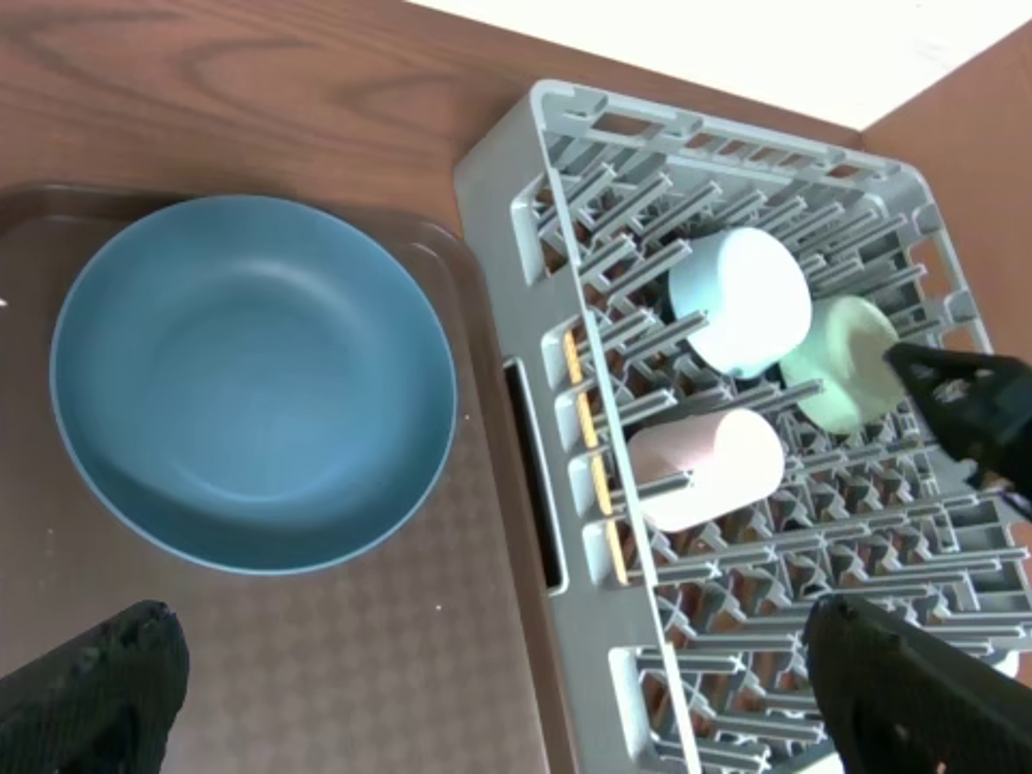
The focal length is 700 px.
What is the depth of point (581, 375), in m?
0.417
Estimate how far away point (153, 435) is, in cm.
36.0
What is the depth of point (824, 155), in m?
0.613
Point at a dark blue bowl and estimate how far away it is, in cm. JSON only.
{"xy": [254, 385], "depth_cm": 39.6}
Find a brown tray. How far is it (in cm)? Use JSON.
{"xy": [373, 665], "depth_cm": 38.4}
